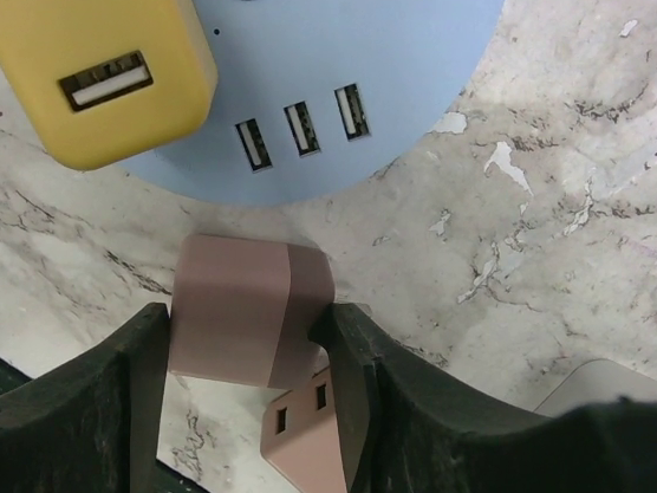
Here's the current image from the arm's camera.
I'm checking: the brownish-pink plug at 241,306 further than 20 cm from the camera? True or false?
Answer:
False
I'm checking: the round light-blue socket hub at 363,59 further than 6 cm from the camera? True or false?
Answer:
True
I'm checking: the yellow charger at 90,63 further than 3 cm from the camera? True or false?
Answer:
True
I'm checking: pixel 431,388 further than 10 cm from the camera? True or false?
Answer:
False
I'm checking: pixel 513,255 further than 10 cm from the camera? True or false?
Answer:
True
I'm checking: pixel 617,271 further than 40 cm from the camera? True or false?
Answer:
False
